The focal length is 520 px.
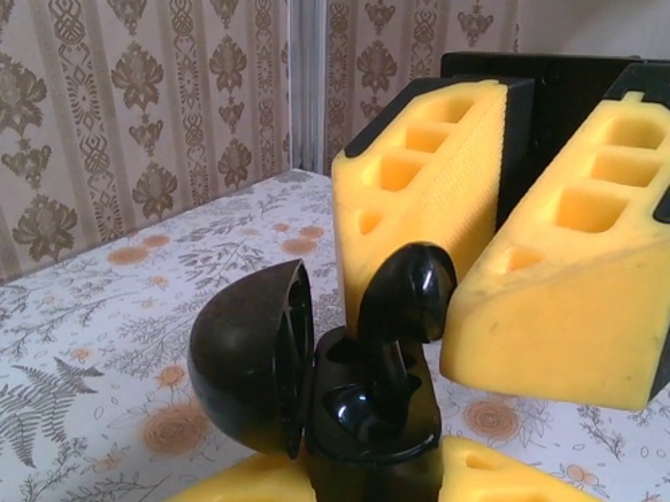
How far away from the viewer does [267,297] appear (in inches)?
3.14

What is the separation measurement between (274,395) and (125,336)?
1.371 ft

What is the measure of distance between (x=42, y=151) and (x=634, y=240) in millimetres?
594

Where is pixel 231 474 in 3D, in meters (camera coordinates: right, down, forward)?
(-0.015, 0.032, 0.075)

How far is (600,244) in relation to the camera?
0.073 metres

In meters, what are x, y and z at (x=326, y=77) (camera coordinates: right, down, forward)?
(-0.011, -0.270, 0.828)

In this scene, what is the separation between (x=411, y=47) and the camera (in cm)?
73.1

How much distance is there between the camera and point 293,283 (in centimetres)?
9.0

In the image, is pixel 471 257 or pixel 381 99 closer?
pixel 471 257

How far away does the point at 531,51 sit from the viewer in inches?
5.39

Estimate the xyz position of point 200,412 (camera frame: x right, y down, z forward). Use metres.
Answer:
(-0.094, 0.114, 0.368)

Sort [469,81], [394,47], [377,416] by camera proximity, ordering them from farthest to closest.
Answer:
[394,47], [469,81], [377,416]

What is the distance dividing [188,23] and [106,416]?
0.486 m

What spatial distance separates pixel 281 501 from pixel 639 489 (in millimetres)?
337

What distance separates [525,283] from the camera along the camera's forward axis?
0.237ft

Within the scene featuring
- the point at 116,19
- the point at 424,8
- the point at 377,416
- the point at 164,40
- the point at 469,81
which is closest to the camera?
the point at 377,416

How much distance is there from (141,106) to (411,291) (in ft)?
2.077

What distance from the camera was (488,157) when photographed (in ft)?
0.364

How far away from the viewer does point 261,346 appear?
0.068 meters

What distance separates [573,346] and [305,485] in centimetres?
4.4

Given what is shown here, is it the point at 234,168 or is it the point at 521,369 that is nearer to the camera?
the point at 521,369

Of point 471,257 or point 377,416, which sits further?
point 471,257

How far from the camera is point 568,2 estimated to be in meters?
0.123
